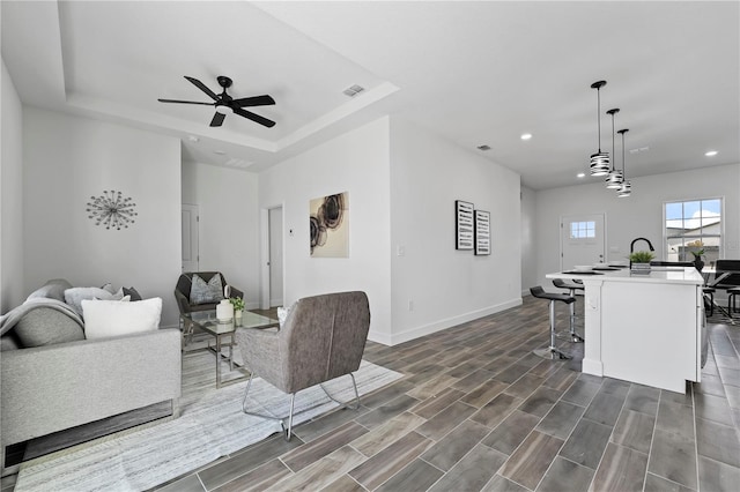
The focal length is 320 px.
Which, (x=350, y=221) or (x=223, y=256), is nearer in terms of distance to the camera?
(x=350, y=221)

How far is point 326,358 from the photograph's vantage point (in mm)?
2146

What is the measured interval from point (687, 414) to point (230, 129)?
586 cm

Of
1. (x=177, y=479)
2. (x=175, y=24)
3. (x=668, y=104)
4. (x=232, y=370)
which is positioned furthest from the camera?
(x=668, y=104)

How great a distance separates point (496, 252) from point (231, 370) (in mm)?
4900

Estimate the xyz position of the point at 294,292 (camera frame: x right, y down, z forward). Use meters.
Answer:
(-1.32, 0.82, 5.54)

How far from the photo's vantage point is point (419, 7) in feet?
7.32

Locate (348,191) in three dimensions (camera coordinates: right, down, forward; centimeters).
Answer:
(-30, -77, 447)

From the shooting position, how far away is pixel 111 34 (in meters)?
2.68

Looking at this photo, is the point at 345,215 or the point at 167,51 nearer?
the point at 167,51

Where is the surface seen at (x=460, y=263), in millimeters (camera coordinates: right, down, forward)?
(1451, 287, 5070)

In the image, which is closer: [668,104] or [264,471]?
[264,471]

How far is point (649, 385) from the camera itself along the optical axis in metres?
2.70

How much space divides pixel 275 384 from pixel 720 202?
8.99m

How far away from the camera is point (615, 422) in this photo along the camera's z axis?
2.16m

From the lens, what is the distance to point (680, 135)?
472 cm

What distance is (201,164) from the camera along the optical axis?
5.94m

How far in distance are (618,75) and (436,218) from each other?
246cm

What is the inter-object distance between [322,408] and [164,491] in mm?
1045

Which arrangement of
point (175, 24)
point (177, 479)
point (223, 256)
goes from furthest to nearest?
point (223, 256)
point (175, 24)
point (177, 479)

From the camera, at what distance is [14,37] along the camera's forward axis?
8.03 feet

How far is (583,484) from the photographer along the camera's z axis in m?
1.59

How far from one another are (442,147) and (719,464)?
416cm
